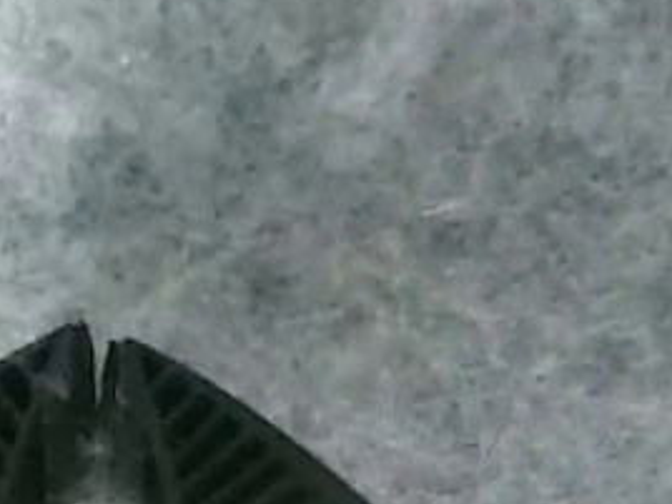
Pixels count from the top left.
1. For this image, determine the depth of the surface at 432,6.
A: 12 centimeters
B: 6 centimeters
A
2. In this picture, how far from the camera is the surface at 505,322?
A: 6 centimeters
B: 1 centimeter
C: 3 centimeters
D: 13 centimeters
D
3. Give the 3D distance separating the surface at 279,284 and the surface at 141,186. Give it in cm. No need to be exact.
2 centimeters.
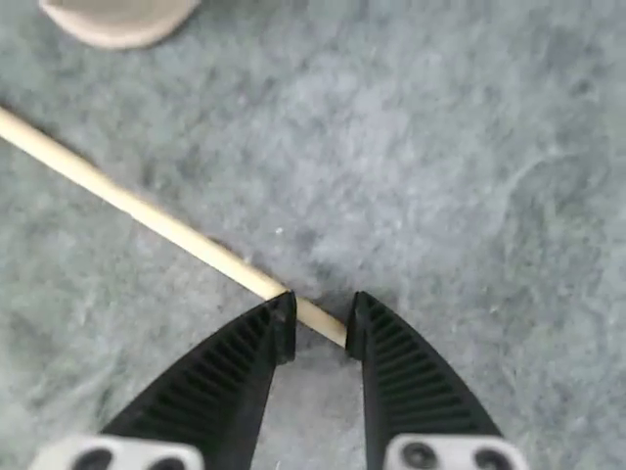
4. For this image, determine the depth of the surface at 236,440.
A: 9 centimeters
B: 5 centimeters
A
5. In this picture, how far from the camera is the surface at 8,69?
A: 25 centimeters
B: 13 centimeters
B
6. Give the 3D distance separating the surface at 8,69 and the surface at 4,297.
A: 7 centimeters
B: 2 centimeters
C: 4 centimeters
D: 1 centimeter
A
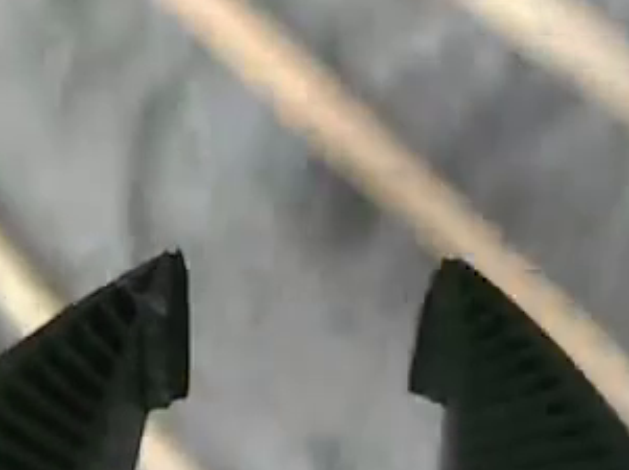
7. For this image, determine the depth of the surface at 132,44.
A: 14 centimeters
B: 26 centimeters
A
8. In this picture, how far from the camera is the surface at 356,86?
A: 9 centimeters
B: 14 centimeters
B
9. Give the 3D distance separating the surface at 287,425 and the surface at 335,13.
A: 5 centimeters
B: 8 centimeters
C: 13 centimeters
D: 22 centimeters
B
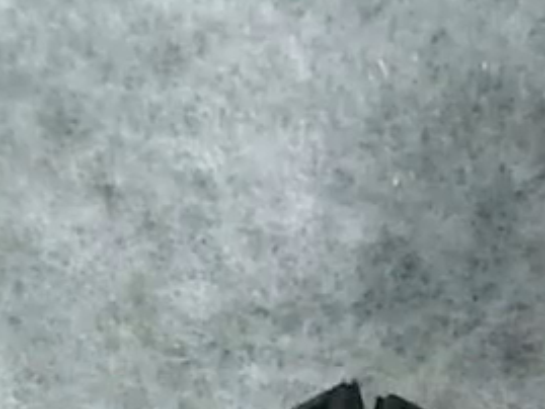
10. For this image, determine the depth of the surface at 100,274.
A: 14 centimeters
B: 9 centimeters
A
11. In this picture, how far from the camera is the surface at 264,331?
A: 7 centimeters
B: 5 centimeters
C: 9 centimeters
D: 13 centimeters
D
12. Give the 3D distance separating the surface at 185,227 and the surface at 264,331. Give it in cm. No need to be exact.
2 centimeters.
